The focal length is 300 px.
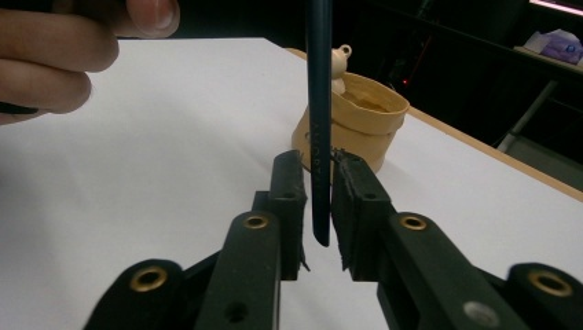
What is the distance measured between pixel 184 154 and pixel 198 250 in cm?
9.9

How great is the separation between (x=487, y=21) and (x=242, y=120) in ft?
4.849

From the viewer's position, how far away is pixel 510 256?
235mm

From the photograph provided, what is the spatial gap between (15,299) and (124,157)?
116 mm

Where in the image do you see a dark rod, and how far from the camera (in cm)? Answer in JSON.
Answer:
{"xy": [318, 83], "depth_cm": 7.5}

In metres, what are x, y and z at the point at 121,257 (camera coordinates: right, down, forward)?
(-0.094, 0.052, 0.165)

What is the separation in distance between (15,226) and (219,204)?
114 millimetres

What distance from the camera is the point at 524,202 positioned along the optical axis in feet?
1.004

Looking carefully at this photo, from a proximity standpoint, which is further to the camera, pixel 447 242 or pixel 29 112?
pixel 29 112

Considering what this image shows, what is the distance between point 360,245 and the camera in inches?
3.04

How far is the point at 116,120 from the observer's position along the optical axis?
26.9 cm

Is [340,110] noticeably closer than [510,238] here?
Yes

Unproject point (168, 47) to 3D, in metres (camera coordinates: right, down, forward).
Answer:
(-0.183, -0.176, 0.445)

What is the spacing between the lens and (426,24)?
1.015m

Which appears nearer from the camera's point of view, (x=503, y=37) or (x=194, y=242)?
(x=194, y=242)

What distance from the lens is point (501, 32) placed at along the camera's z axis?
127.8 centimetres

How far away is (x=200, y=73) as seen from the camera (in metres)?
0.393

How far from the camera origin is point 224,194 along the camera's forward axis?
8.77 inches
